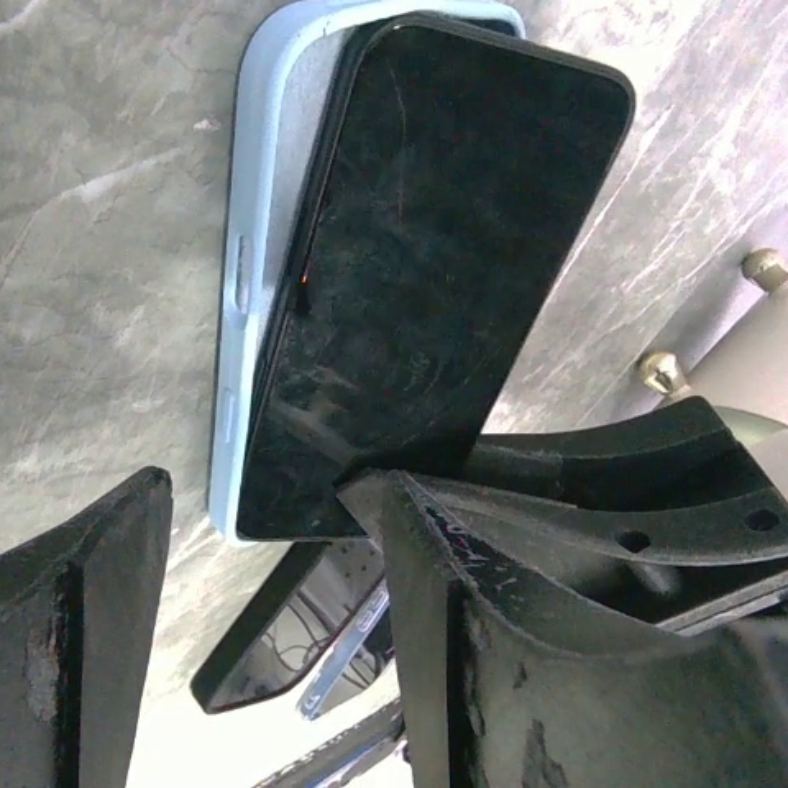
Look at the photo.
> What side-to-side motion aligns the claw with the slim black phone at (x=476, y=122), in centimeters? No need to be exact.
Something like 4cm to the right.
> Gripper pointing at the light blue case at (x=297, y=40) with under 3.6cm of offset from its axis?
no
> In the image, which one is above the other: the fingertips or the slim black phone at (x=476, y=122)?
The slim black phone at (x=476, y=122) appears above the fingertips in the image.
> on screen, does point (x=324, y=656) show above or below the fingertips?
In the photo, point (x=324, y=656) is below the fingertips.
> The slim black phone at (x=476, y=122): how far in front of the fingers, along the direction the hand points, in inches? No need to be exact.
Roughly 2in.
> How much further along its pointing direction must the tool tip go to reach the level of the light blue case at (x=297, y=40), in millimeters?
49mm along the approach axis.
